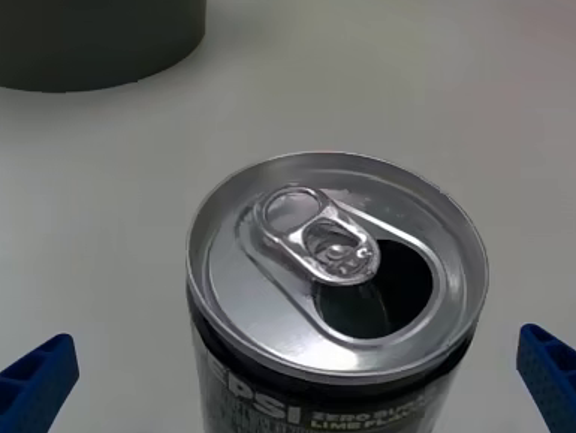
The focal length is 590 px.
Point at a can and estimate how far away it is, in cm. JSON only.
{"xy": [326, 330], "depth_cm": 9.4}
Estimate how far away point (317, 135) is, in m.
0.299
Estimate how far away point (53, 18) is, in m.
0.289
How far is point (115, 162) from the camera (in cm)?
27.3
